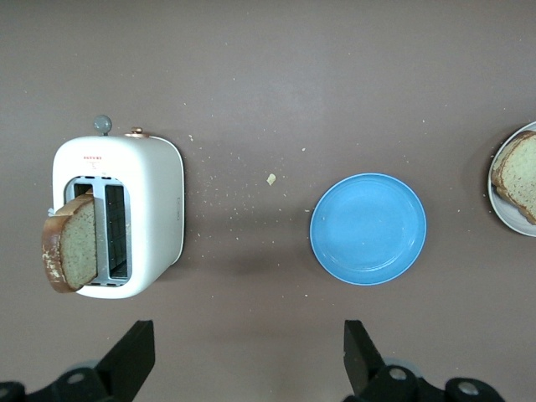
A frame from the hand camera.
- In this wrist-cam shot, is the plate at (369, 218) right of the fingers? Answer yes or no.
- Yes.
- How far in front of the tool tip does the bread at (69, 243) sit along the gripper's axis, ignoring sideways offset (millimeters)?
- 211 mm.
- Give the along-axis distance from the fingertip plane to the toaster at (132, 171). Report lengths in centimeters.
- 25.7 cm.
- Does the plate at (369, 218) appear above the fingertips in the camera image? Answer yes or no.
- Yes.
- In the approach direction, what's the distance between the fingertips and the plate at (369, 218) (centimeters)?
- 40.9 cm.
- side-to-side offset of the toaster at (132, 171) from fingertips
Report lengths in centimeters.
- 16.7 cm left.
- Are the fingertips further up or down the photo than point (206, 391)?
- Up.
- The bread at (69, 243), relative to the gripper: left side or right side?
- Left.
